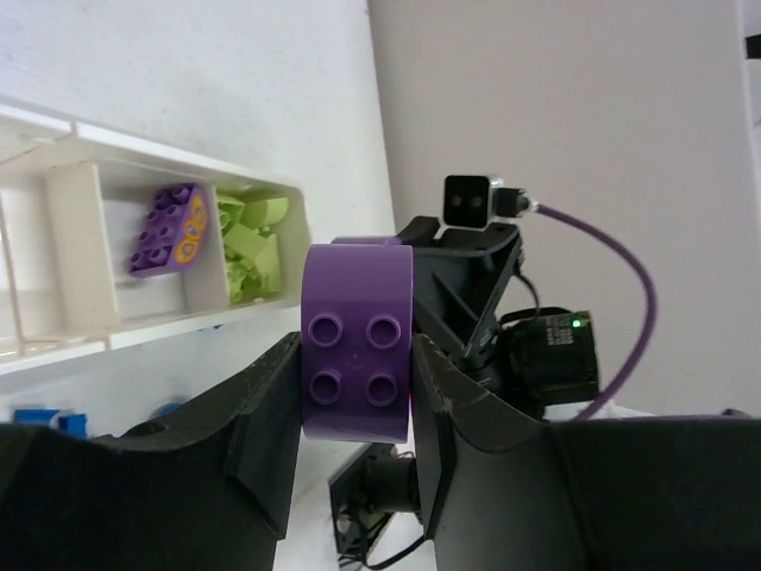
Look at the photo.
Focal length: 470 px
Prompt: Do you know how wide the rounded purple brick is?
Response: approx. 3 centimeters

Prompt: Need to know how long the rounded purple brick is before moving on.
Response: approx. 6 centimeters

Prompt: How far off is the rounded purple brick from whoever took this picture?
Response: approx. 13 centimeters

